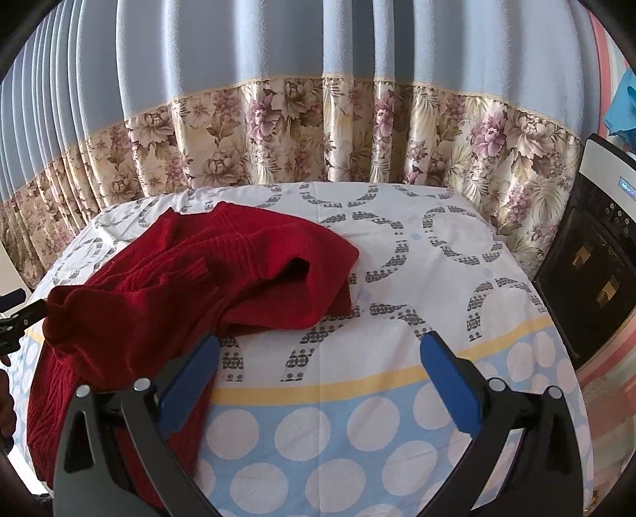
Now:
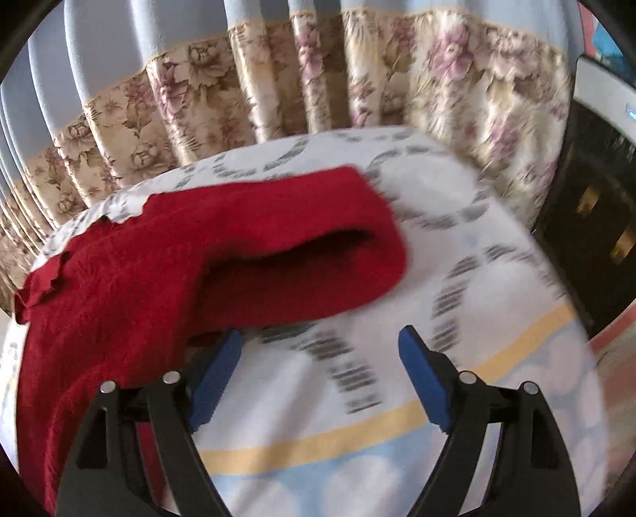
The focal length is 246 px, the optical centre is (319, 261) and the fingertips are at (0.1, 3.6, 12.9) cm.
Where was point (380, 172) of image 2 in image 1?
[431, 223]
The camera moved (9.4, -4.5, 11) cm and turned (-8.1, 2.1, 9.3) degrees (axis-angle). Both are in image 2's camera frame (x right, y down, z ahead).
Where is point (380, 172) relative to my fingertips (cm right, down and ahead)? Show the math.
Match in image 1: (431, 223)
Lens distortion: too large to triangulate
Estimated depth: about 27.7 cm
Right of the camera: about 7.5 cm
Down from the camera: about -10.8 cm
Offset = (right, down, depth) - fingertips = (7.5, -10.8, 27.7) - (0.1, 3.6, 12.9) = (7.4, -14.4, 14.8) cm
Between the fingers? no
